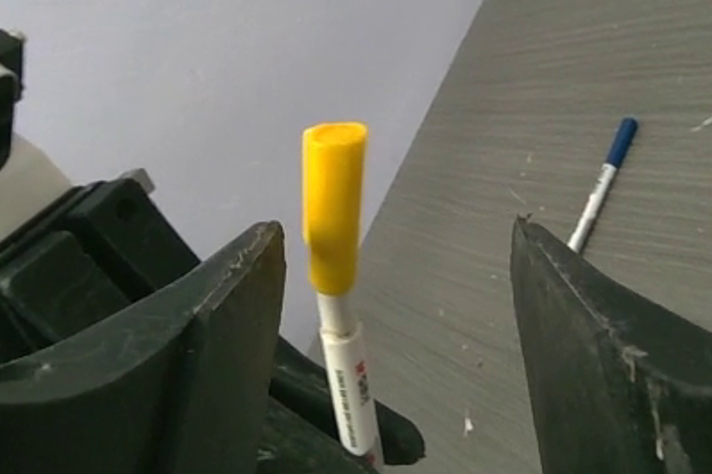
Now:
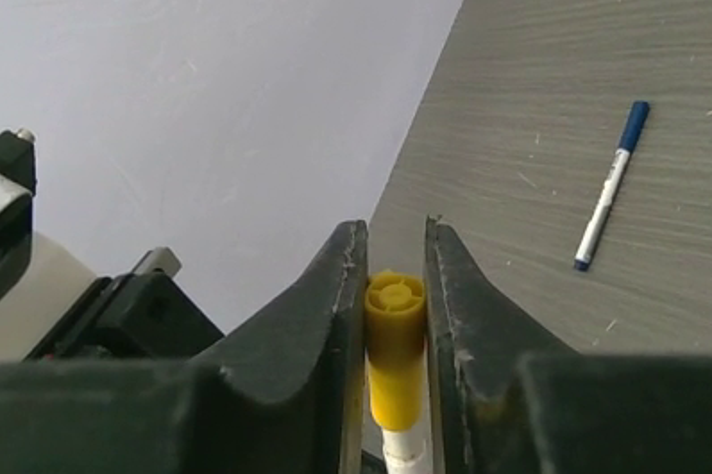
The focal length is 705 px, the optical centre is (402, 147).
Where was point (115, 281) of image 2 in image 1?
[88, 186]
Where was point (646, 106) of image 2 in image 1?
[634, 123]
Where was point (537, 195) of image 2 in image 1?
[526, 210]
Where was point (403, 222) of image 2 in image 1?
[399, 240]
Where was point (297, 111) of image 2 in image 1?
[299, 125]
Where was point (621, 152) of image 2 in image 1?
[608, 167]
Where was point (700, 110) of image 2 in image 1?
[686, 127]
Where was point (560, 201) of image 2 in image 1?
[548, 215]
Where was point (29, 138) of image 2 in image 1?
[20, 38]
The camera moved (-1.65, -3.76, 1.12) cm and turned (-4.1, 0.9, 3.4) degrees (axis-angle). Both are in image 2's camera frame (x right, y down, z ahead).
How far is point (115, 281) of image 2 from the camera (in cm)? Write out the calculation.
Match in image 1: (88, 186)
Lens distortion: small
Corrected for the turn = (88, 186) rotated by (4.1, -0.9, -3.4) degrees = (77, 155)
Disparity in y = 155 - 281 = -126 px
Pixels from centre = 155 - 147 = 8 px
Depth = (focal length × move down - pixels from centre × move ahead) / disparity = (705 × (-3.76) - 8 × 1.12) / (-126) = (-2650.8 - 8.96) / (-126) = -2659.76 / (-126) = 21.1 cm
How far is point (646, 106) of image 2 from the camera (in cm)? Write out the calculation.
Match in image 1: (634, 123)
Lens distortion: small
Corrected for the turn = (634, 123) rotated by (4.1, -0.9, -3.4) degrees = (620, 59)
Disparity in y = 59 - 106 = -47 px
Pixels from centre = 59 - 147 = -88 px
Depth = (focal length × move down - pixels from centre × move ahead) / disparity = (705 × (-3.76) - (-88) × 1.12) / (-47) = (-2650.8 - (-98.56)) / (-47) = -2552.24 / (-47) = 54.3 cm
